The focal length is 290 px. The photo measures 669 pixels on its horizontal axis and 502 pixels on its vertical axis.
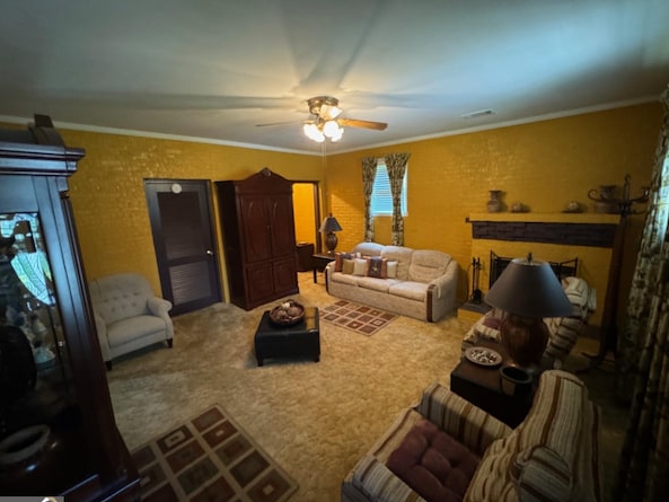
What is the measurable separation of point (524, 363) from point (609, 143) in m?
3.27

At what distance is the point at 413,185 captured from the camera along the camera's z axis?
206 inches

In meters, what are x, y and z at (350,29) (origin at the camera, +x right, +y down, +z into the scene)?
(0.10, -1.33, 1.72)

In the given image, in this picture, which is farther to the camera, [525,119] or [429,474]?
[525,119]

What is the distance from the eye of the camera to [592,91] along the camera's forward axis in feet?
9.45

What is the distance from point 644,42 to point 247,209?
4.64 m

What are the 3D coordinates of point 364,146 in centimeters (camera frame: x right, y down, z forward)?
(63, -211, 575)

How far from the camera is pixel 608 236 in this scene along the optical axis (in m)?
3.29

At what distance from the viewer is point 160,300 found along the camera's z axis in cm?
401

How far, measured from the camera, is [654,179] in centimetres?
247

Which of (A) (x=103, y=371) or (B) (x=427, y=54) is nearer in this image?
(A) (x=103, y=371)

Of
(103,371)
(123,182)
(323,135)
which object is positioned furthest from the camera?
(123,182)

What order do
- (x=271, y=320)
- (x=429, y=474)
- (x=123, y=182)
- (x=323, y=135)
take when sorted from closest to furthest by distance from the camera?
(x=429, y=474) → (x=323, y=135) → (x=271, y=320) → (x=123, y=182)

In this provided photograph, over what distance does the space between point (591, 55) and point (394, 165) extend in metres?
3.34

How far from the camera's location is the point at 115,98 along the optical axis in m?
2.81

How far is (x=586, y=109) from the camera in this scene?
3443 mm

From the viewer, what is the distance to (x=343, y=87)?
2.61 metres

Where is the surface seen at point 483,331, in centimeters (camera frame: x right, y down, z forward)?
(149, 80, 280)

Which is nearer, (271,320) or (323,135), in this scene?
(323,135)

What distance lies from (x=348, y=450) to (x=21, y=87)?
12.9 feet

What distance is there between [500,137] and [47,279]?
497 cm

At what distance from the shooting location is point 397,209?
5464 mm

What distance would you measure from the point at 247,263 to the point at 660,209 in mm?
4951
